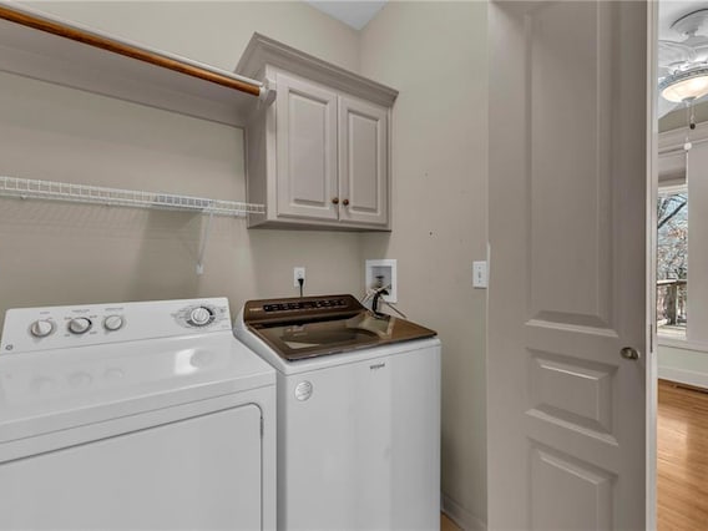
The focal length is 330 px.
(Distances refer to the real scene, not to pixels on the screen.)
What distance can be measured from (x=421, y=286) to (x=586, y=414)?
897 millimetres

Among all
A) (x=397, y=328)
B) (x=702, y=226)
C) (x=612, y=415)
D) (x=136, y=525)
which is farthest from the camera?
(x=702, y=226)

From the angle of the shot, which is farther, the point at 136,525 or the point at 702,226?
the point at 702,226

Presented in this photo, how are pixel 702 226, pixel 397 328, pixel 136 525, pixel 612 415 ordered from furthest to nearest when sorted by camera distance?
pixel 702 226 > pixel 397 328 > pixel 612 415 > pixel 136 525

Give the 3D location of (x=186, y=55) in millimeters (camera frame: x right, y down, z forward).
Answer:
(-833, -1040, 1613)

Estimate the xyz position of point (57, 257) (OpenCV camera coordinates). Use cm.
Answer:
(-121, -3, 132)

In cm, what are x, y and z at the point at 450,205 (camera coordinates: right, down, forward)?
(48, -30, 164)

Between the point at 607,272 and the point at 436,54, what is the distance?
4.43 feet

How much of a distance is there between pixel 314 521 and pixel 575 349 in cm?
105

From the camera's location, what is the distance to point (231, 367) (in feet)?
3.37

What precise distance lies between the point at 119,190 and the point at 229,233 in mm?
509

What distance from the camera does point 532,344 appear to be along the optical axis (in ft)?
4.01

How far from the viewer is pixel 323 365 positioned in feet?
3.74

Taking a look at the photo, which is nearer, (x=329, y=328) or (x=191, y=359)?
(x=191, y=359)

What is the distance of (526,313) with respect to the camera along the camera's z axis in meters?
1.24

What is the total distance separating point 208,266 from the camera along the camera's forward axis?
1.67m

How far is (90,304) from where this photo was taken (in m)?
1.28

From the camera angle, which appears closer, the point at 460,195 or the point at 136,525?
the point at 136,525

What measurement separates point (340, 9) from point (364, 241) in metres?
1.45

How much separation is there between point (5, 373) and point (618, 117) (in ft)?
6.47

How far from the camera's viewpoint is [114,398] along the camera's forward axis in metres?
0.80

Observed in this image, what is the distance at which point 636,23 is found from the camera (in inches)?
37.3

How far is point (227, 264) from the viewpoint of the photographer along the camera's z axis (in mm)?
1721
